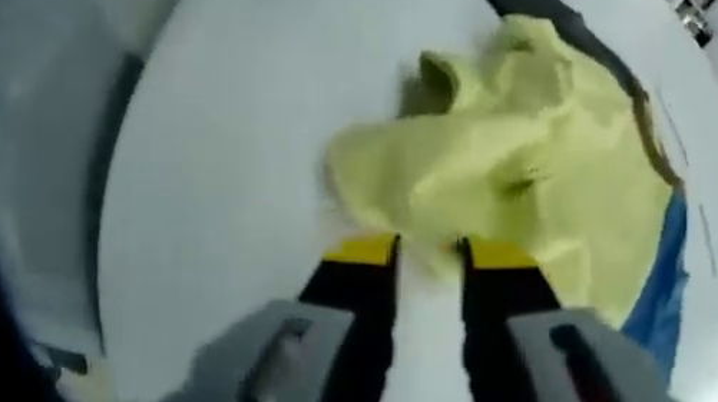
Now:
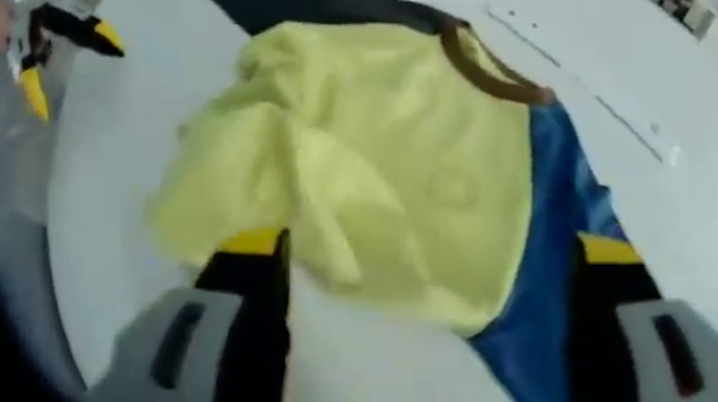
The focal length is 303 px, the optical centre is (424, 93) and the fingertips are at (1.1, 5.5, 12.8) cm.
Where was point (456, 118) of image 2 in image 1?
[630, 171]
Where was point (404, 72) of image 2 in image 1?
[611, 116]
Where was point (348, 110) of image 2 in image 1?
[579, 127]
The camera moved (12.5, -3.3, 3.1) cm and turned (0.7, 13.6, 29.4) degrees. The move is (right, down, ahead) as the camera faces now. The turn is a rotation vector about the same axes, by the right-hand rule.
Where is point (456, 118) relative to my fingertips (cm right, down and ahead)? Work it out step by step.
Same point in image 1: (630, 171)
Lens distortion: too large to triangulate
Estimated depth: about 23.7 cm
Right of the camera = (x - centre x) * depth / focal length = (456 - 424) * 23.7 / 303 = 2.5 cm
Down from the camera = (y - centre y) * depth / focal length = (118 - 93) * 23.7 / 303 = 2.0 cm
Offset = (right, down, depth) - fingertips = (2.5, 2.0, 23.7) - (1.1, 5.5, 12.8) = (1.4, -3.5, 10.9) cm
Between the fingers? no
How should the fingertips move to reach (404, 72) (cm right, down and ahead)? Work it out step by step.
Same point in image 1: (611, 116)
Lens distortion: too large to triangulate
Estimated depth: about 25.9 cm
Right of the camera = (x - centre x) * depth / focal length = (404 - 424) * 25.9 / 303 = -1.7 cm
Down from the camera = (y - centre y) * depth / focal length = (72 - 93) * 25.9 / 303 = -1.8 cm
Offset = (right, down, depth) - fingertips = (-1.7, -1.8, 25.9) - (1.1, 5.5, 12.8) = (-2.8, -7.3, 13.1) cm
Between the fingers? no
